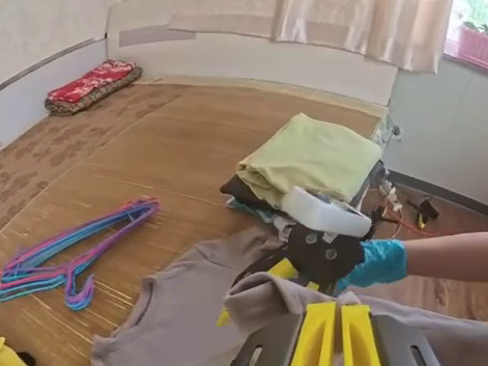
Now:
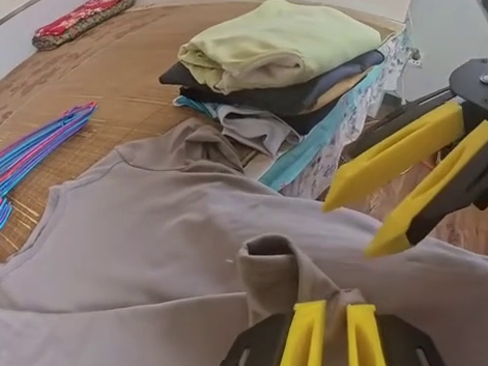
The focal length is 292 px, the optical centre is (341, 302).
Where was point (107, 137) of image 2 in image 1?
[175, 231]
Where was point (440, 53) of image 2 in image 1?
[417, 129]
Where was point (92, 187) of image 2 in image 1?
[182, 278]
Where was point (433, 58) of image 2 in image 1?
[410, 134]
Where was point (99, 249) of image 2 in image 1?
[210, 330]
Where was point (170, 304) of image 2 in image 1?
out of view
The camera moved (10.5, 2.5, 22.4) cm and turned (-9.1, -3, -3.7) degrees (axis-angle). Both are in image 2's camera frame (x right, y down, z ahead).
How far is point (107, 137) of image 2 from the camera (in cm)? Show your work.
Same point in image 1: (175, 231)
Lens distortion: too large to triangulate
Depth by eye ≈ 42.4 cm
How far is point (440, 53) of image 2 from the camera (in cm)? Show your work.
Same point in image 1: (417, 129)
Lens distortion: too large to triangulate
Depth by eye ≈ 113.8 cm
